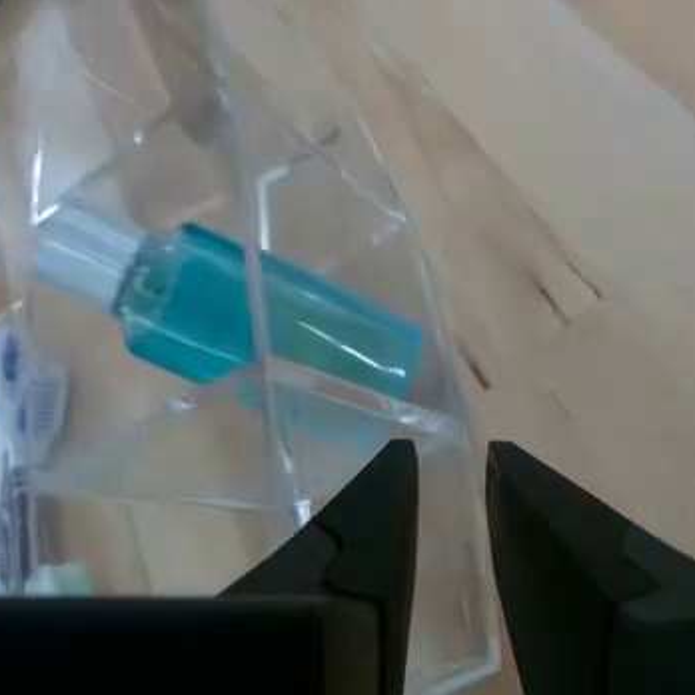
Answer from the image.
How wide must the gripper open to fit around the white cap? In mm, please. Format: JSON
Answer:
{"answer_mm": 21}
